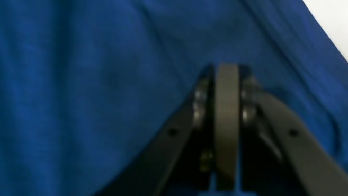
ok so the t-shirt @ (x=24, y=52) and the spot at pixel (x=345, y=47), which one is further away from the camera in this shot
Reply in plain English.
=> It's the t-shirt @ (x=24, y=52).
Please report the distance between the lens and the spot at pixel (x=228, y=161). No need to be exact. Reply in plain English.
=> 4 inches, roughly.
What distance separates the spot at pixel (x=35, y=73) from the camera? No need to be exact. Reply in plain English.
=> 8 inches or so.
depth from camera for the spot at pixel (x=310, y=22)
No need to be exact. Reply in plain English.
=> The depth is 6 inches.
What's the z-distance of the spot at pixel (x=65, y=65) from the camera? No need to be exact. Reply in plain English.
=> Around 8 inches.
